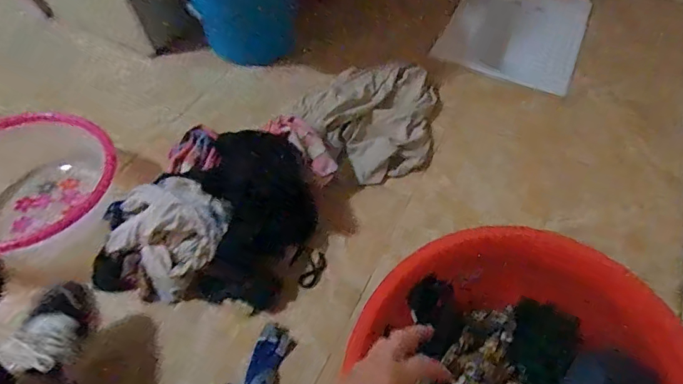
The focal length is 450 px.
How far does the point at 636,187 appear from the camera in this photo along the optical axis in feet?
3.21

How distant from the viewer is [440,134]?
1101 mm

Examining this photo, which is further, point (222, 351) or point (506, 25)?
point (506, 25)

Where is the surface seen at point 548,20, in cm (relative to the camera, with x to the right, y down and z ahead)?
(67.3, -56.0, 137.7)

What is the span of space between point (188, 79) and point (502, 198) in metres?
0.85

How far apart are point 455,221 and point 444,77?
46.6 centimetres

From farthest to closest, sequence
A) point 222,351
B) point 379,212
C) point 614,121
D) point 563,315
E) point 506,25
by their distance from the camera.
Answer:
point 506,25, point 614,121, point 379,212, point 222,351, point 563,315

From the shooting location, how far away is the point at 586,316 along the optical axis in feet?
2.22

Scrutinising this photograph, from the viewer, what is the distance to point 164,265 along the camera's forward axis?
2.796 feet

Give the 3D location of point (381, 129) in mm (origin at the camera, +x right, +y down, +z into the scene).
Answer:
(101, -149, 1076)

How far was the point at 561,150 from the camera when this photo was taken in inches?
42.68

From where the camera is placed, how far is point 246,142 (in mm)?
970

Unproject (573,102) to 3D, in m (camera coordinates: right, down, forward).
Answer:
(0.642, -0.248, 1.157)

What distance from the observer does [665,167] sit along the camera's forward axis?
39.07 inches

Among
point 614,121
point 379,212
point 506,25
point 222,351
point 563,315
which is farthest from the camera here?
point 506,25

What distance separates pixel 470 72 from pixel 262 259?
0.77m

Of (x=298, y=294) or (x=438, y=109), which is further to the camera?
(x=438, y=109)

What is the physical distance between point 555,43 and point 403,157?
0.75 m

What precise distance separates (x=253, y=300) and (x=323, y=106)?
1.557 ft

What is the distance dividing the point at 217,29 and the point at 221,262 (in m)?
0.63

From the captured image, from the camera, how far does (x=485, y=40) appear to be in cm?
142.2

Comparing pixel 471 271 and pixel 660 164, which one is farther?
pixel 660 164

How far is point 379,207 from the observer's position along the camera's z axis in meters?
0.98
